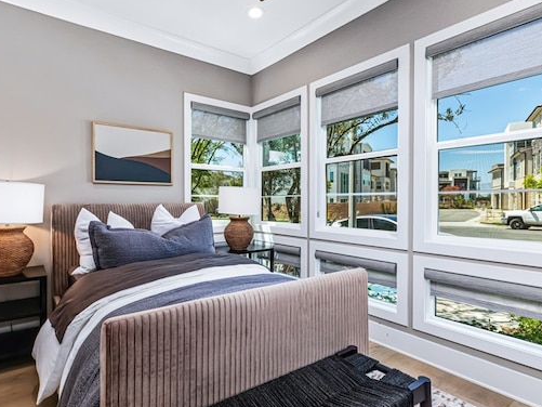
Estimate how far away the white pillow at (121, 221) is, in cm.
275.0
